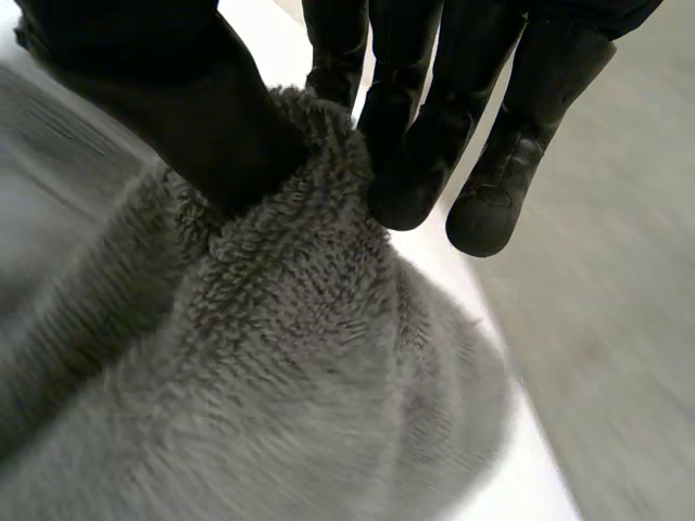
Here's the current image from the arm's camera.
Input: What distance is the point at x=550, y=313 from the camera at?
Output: 62.1 cm.
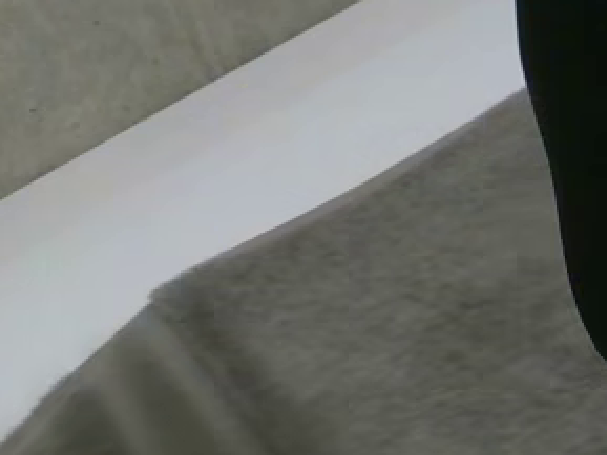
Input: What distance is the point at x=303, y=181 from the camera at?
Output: 42.0 cm.
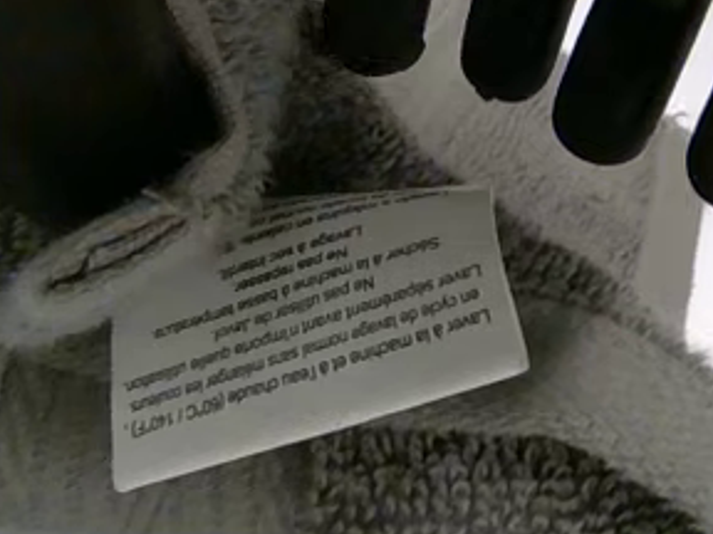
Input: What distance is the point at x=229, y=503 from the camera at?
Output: 13.7 cm.
